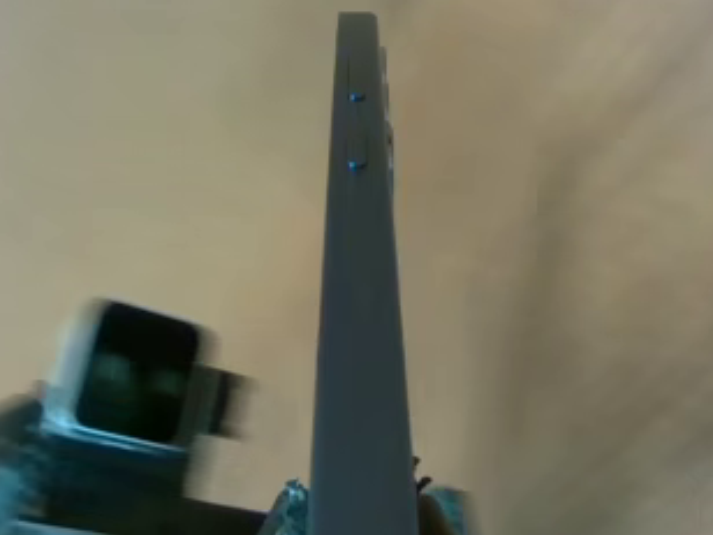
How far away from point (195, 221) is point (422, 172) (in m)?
0.23

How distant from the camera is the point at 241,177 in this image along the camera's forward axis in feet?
1.91

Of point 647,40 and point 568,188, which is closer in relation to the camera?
point 647,40

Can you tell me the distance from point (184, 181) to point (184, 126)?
6.7 cm

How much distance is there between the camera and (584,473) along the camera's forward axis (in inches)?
14.59

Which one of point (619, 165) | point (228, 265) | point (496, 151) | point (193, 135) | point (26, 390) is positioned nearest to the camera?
point (619, 165)

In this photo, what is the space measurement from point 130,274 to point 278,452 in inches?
9.75

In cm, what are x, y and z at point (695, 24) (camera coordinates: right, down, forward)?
(13.0, -9.3, 28.0)

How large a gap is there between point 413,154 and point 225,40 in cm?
13.3

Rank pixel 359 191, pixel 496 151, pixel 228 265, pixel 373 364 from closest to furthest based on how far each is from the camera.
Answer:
pixel 373 364 < pixel 359 191 < pixel 496 151 < pixel 228 265

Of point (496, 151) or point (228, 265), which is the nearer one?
point (496, 151)

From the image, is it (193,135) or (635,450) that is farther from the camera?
(193,135)

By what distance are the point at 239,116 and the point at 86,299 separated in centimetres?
27.0

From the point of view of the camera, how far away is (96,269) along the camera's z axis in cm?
64.5

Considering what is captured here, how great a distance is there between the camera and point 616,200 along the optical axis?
1.076 ft

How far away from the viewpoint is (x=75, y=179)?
0.53 metres

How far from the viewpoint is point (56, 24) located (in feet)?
1.32

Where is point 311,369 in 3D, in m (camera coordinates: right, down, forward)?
(-0.040, 0.091, 0.676)

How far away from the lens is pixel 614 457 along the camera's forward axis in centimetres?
35.1

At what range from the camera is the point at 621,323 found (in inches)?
13.19

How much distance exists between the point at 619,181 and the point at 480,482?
216 millimetres

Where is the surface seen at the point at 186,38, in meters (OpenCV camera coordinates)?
(-0.099, -0.134, 0.440)

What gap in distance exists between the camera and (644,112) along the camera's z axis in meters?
0.31
